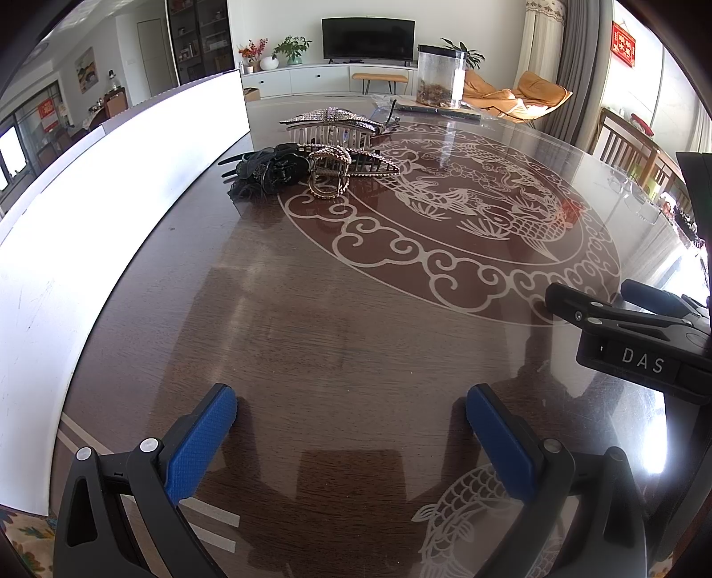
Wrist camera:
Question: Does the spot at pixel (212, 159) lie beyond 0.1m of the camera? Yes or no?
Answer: Yes.

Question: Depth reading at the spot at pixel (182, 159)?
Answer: About 0.202m.

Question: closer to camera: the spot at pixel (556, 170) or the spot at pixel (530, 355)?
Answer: The spot at pixel (530, 355).

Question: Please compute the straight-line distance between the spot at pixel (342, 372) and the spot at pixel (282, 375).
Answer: About 0.028m.

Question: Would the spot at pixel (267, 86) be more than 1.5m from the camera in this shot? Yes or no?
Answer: Yes.

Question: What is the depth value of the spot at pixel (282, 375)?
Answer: About 0.122m.

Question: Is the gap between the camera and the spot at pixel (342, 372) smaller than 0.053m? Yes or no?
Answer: No.

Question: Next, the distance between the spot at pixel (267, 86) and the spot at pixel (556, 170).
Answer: About 3.014m.

